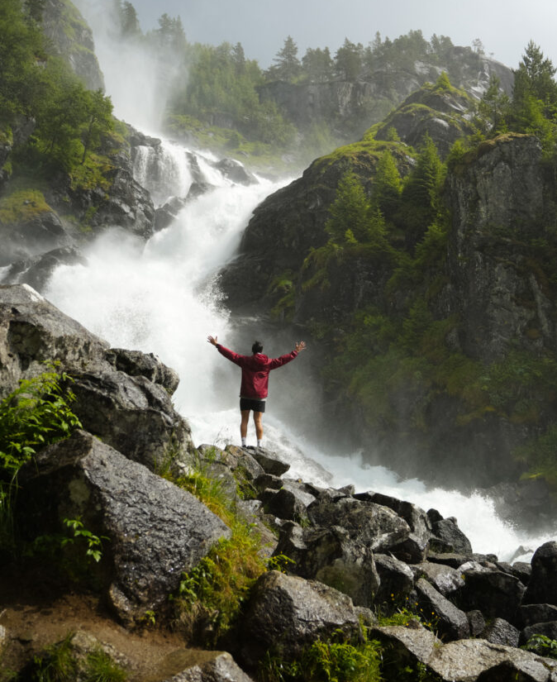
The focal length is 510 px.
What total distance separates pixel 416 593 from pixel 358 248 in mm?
26458

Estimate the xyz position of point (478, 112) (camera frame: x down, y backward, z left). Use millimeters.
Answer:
(-16065, -34650, -14107)

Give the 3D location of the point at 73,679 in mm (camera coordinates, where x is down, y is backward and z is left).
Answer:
(1981, -3058, 1195)

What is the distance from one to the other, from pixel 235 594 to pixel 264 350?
2717 centimetres

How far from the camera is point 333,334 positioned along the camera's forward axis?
30.3 m

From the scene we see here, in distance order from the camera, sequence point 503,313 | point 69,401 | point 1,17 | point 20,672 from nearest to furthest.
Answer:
1. point 20,672
2. point 69,401
3. point 503,313
4. point 1,17

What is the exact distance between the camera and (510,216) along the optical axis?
23.5 m

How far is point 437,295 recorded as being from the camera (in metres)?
26.4

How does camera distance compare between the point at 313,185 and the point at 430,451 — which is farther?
the point at 313,185

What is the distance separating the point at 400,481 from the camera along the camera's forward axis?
2270cm

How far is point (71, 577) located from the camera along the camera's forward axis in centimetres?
370

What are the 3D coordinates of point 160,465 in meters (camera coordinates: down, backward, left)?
(1.21, -5.03, 1.15)

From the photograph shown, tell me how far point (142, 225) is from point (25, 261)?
11.6 metres

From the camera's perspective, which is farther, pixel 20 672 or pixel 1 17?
pixel 1 17

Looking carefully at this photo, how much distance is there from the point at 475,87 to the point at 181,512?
83226 millimetres

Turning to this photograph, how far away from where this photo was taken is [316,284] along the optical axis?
104 feet

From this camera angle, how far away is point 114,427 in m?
4.90

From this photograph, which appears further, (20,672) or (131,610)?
(131,610)

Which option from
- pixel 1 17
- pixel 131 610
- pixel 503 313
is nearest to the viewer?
pixel 131 610

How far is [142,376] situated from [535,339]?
66.5ft

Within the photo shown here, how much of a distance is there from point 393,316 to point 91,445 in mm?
25887

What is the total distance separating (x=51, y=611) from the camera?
3.49 metres

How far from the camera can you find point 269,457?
9.46 m
